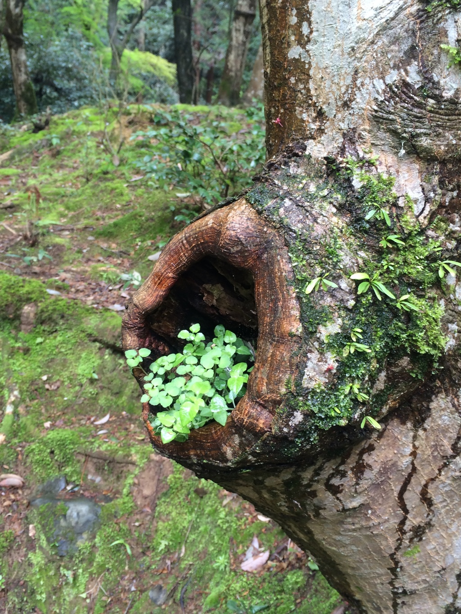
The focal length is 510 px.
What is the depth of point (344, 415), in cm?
73.4
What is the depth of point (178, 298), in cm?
99.4
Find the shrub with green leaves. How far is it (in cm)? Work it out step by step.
Pixel: (203, 153)
Endpoints: (131, 137), (264, 153)
Size in the image = sqrt((264 - 131)**2 + (153 - 137)**2) = 134 px
True size ~ 54.9 cm
Depth = focal length * true size / size in the image = 510 * 54.9 / 134 = 208.9 cm
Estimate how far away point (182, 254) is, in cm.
88.8
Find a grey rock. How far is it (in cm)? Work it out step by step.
Pixel: (72, 518)
Endpoints: (48, 482), (83, 541)
Size in the image = sqrt((83 - 48)**2 + (541 - 482)**2) = 69 px
True size ~ 20.1 cm
Depth = focal length * true size / size in the image = 510 * 20.1 / 69 = 148.6 cm
